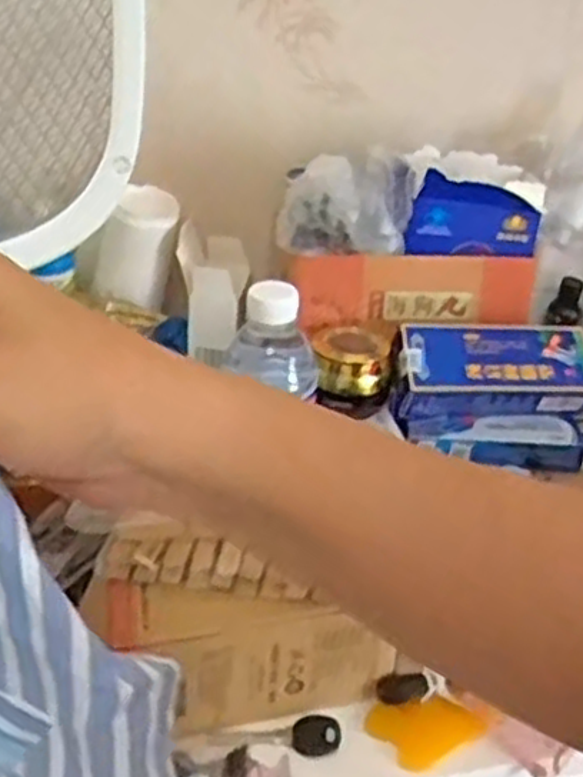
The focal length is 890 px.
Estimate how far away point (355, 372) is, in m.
0.658
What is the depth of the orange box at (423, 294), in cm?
72.5
